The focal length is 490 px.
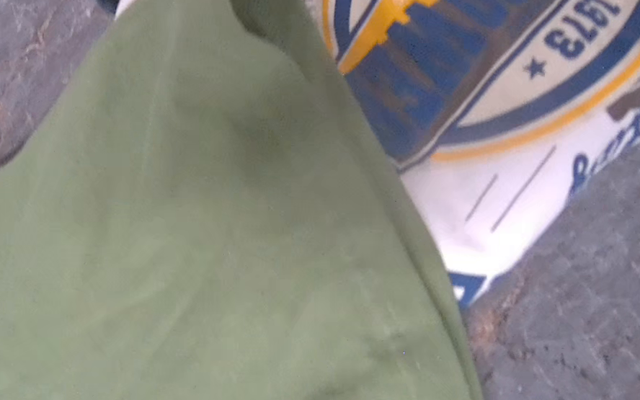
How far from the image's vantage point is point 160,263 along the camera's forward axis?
0.240 metres

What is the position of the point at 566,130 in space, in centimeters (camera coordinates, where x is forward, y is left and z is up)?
(19.2, -8.6, 2.3)

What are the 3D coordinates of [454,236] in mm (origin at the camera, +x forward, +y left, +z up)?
(195, -49, -13)

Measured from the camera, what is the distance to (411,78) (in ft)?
0.687

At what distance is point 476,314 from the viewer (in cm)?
22.6

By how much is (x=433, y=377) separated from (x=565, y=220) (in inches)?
3.34

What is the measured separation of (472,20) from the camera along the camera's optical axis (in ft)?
0.662

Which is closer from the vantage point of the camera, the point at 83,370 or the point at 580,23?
the point at 580,23

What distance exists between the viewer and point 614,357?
0.719ft

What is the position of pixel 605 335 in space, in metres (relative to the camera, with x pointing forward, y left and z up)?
(0.221, -0.115, -0.053)

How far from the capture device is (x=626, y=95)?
194 millimetres

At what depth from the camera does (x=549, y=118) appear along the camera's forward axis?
192 millimetres

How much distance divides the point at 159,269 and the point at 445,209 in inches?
5.51

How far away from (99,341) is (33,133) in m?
0.118

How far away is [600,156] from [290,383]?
0.153 meters

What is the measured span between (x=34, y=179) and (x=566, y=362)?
276 mm

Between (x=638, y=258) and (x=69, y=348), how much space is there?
268mm

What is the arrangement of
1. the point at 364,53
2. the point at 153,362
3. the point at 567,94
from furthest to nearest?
the point at 153,362 > the point at 364,53 > the point at 567,94

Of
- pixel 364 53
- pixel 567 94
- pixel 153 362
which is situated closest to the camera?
pixel 567 94

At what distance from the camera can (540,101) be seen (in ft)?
0.633

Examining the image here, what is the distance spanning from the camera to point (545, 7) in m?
0.201

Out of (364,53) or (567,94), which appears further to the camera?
(364,53)

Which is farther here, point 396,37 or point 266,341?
point 266,341
